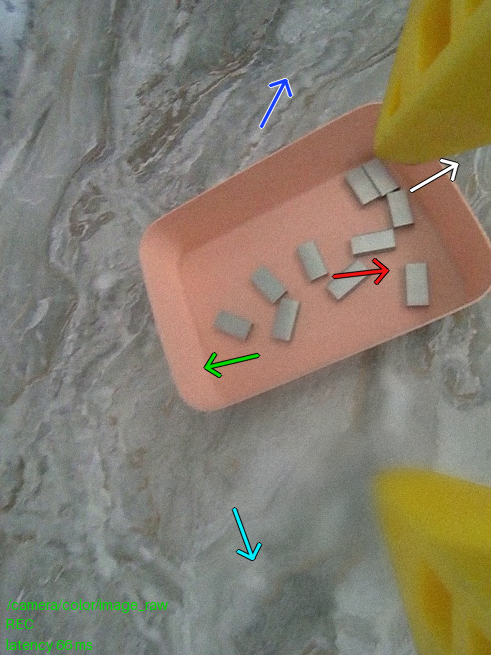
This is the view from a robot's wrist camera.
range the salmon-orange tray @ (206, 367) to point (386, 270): 13.2 cm.
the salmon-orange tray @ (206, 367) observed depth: 27.1 cm.
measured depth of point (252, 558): 24.2 cm.
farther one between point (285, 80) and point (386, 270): Point (285, 80).
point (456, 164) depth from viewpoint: 24.8 cm.
